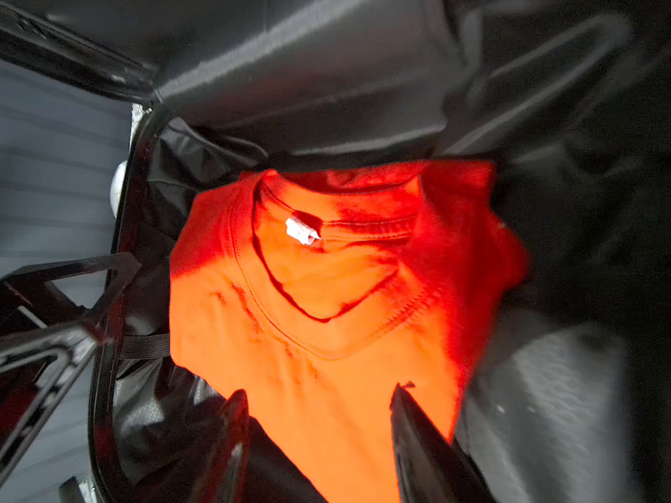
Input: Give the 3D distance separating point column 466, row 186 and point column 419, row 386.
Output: 0.089 metres.
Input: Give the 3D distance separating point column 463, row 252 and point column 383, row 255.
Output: 0.041 metres.
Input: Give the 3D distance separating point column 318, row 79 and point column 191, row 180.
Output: 0.184 metres.
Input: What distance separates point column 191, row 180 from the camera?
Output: 0.283 metres.
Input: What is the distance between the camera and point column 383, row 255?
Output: 0.154 metres.
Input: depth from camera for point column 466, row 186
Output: 0.137 metres.
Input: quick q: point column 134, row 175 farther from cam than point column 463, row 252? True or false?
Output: True.
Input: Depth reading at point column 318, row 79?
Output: 0.164 metres.
